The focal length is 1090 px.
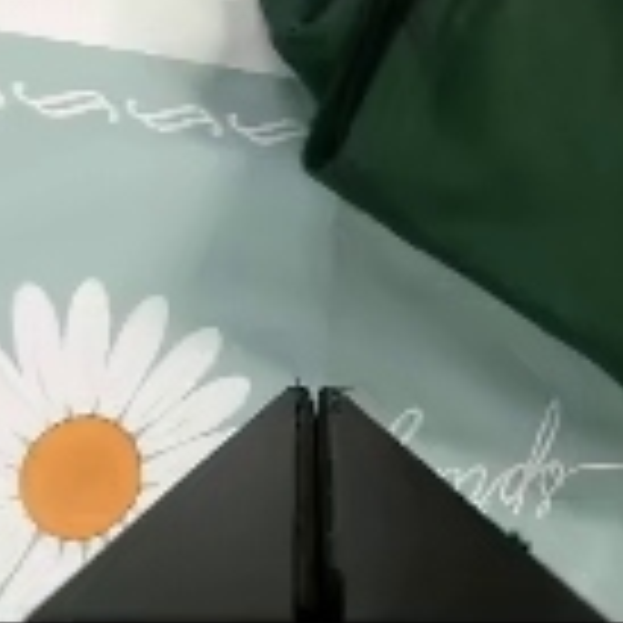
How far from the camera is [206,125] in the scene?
35.0cm

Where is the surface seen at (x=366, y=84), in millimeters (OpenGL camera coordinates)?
(19, 78, -373)

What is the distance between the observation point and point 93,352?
1.100 ft

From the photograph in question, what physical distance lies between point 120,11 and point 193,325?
0.331 ft

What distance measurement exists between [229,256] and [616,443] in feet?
0.60

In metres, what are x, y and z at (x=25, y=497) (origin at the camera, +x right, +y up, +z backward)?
(-0.085, -0.055, -0.327)

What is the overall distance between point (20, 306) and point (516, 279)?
181mm

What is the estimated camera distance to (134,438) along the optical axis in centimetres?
34.2

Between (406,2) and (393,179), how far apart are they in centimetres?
6.3

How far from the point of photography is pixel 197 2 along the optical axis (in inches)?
13.66

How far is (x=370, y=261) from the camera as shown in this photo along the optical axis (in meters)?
0.38

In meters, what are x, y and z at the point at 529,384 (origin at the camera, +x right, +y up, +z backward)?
(0.083, -0.028, -0.416)

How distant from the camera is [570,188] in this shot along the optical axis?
40.7cm

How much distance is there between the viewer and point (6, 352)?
323 mm

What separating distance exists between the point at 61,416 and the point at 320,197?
112 millimetres

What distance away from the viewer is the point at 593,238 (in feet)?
1.35

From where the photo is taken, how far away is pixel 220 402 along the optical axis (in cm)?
35.5

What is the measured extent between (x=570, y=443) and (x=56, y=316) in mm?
208
